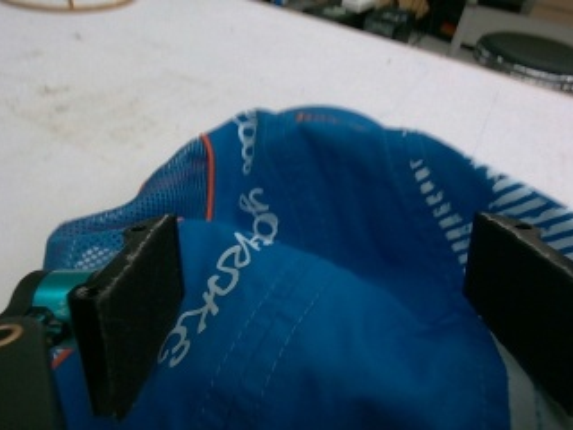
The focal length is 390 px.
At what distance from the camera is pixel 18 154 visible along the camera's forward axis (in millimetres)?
226

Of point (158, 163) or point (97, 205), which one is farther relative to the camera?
point (158, 163)

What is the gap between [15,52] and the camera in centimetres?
32.3

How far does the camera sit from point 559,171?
0.285m

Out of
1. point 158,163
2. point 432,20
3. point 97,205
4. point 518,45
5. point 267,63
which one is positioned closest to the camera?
point 97,205

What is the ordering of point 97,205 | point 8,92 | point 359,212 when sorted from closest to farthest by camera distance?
point 359,212 < point 97,205 < point 8,92

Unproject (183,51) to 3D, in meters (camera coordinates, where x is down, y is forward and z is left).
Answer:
(-0.156, 0.367, 0.098)

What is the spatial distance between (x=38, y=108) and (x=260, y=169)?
19.1cm

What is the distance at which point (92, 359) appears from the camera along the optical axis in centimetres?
6.5

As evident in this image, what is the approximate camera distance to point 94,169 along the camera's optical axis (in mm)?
225

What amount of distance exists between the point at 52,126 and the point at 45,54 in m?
0.120

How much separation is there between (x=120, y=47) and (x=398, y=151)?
0.306m

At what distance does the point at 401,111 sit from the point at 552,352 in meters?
0.279

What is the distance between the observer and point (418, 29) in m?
2.722

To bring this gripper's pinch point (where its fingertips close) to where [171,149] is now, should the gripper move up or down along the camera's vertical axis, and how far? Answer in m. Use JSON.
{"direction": "up", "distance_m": 0.048}

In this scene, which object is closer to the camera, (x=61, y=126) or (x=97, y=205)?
(x=97, y=205)

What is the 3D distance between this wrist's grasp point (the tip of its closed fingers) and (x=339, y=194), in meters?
0.062

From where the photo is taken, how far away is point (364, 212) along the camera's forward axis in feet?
0.553

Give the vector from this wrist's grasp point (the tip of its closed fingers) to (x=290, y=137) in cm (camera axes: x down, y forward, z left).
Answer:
(-4.0, 5.8, 0.6)

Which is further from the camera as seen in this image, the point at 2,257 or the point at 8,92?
the point at 8,92

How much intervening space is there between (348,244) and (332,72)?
0.810 ft

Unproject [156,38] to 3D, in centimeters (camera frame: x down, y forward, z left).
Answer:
(-17.4, 38.1, 12.8)

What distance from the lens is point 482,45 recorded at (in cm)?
104.1

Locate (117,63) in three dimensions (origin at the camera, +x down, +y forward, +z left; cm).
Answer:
(-13.0, 33.1, 14.5)

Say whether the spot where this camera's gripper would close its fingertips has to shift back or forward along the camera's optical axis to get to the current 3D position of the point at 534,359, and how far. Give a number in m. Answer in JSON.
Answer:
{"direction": "back", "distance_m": 0.032}

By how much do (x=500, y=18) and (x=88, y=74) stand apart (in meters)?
1.771

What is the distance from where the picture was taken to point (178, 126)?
0.269m
